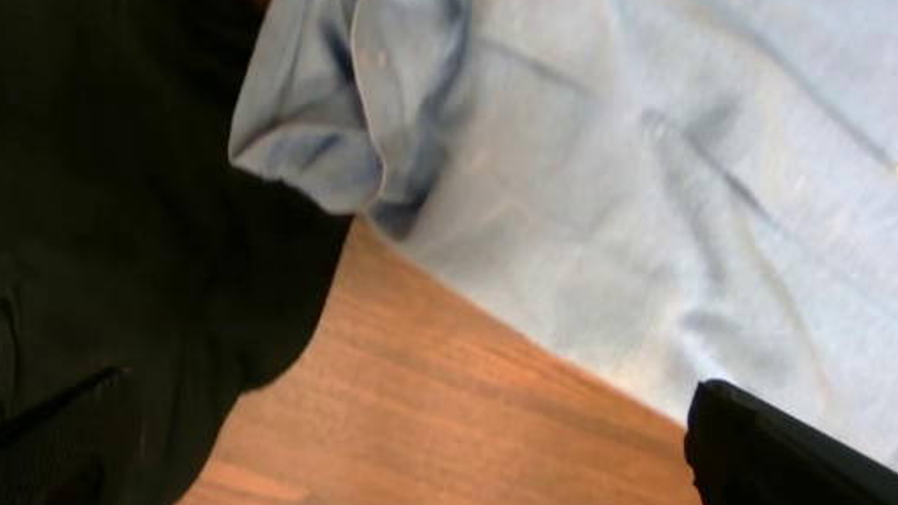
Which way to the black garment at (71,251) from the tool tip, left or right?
left
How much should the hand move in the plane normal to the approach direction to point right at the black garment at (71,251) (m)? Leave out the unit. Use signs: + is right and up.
[-0.132, -0.043]
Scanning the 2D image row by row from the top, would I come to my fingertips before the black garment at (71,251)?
no
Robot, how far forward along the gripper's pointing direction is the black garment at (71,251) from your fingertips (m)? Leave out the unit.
0.116
